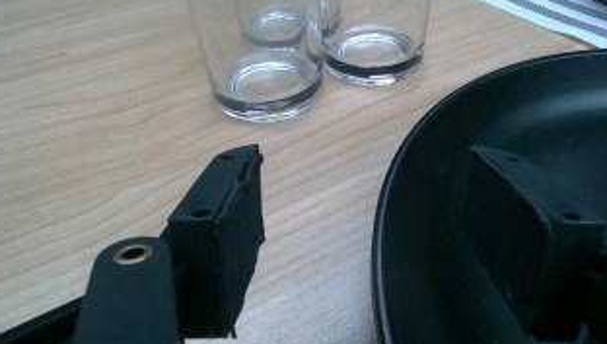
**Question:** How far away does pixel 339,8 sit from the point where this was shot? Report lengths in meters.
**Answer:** 0.196 meters

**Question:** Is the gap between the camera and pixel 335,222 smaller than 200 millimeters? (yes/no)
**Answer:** yes

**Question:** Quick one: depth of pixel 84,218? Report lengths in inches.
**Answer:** 6.7 inches

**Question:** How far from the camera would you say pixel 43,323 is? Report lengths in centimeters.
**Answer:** 6.4 centimeters

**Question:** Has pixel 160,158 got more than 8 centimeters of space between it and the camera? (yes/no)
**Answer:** yes

